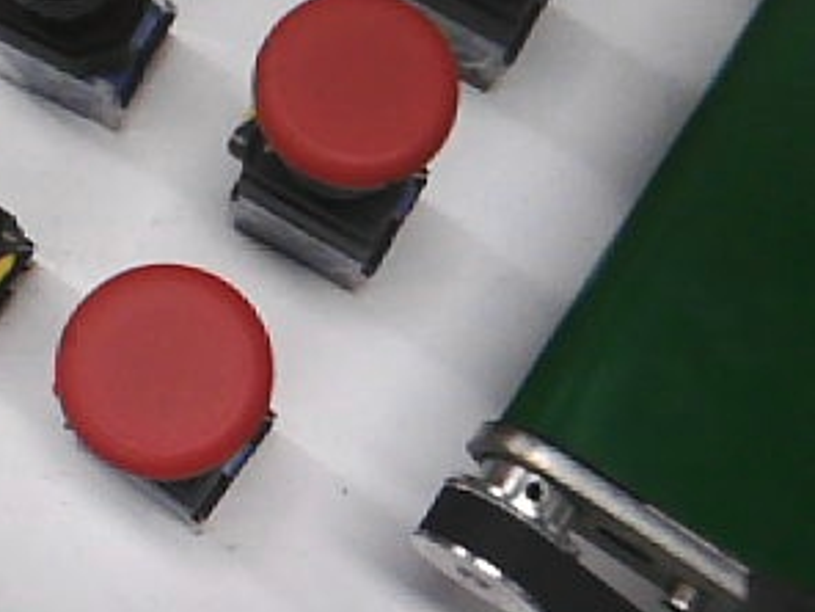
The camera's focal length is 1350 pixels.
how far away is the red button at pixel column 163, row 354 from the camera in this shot 23.5 cm.
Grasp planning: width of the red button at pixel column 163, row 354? 3.7 cm.
